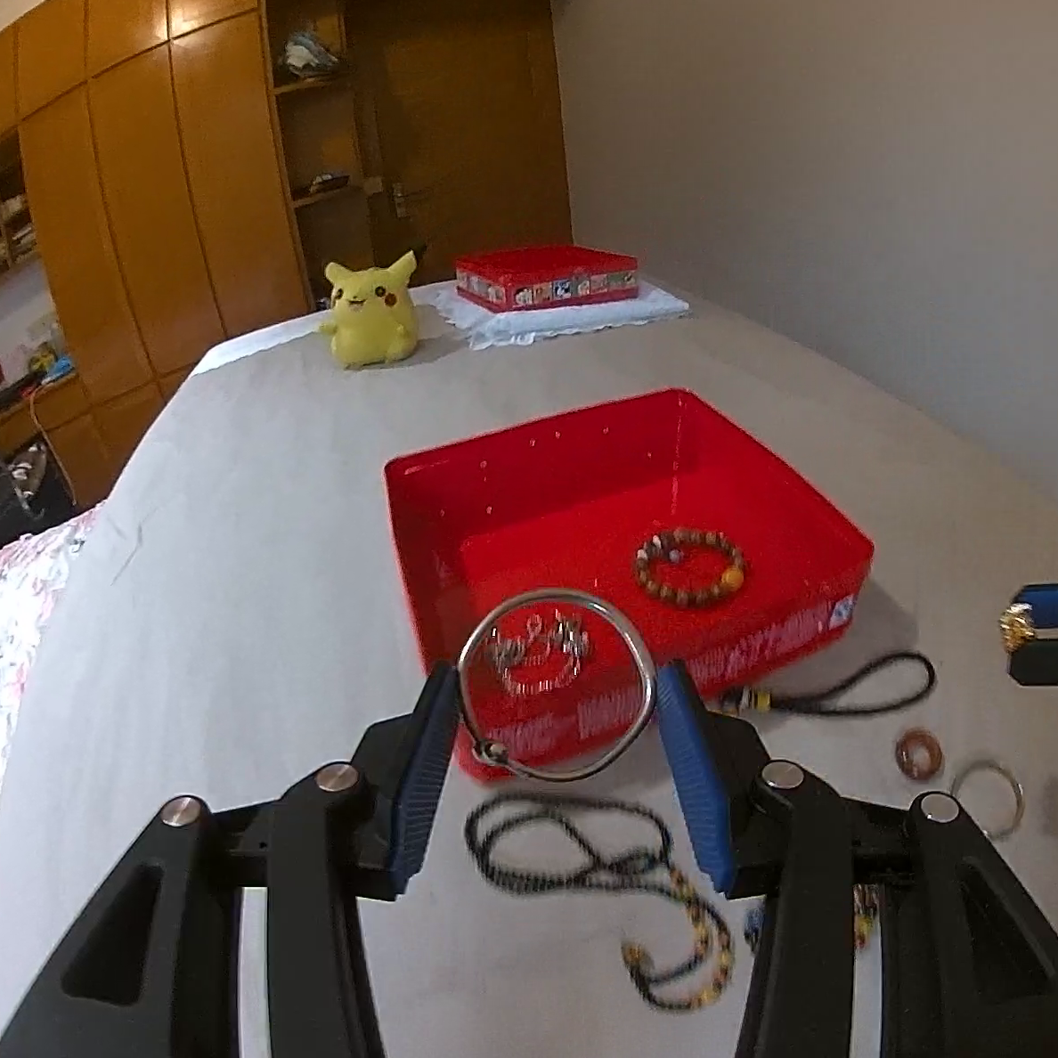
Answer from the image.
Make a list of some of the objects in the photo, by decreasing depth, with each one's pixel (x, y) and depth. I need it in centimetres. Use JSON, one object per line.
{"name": "red box lid", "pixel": [508, 267], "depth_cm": 80.4}
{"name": "red box", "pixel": [555, 276], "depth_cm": 76.5}
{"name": "white cloth", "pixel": [483, 328], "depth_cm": 75.0}
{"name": "yellow Pikachu plush toy", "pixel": [372, 319], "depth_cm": 66.4}
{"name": "red box", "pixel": [568, 500], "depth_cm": 43.4}
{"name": "brown bead bracelet", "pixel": [666, 545], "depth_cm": 37.5}
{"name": "black cord", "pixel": [817, 703], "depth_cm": 26.9}
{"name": "brown ring", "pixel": [919, 755], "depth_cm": 22.9}
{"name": "black cord", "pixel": [601, 873], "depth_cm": 21.3}
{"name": "black beaded necklace", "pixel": [638, 869], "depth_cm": 21.2}

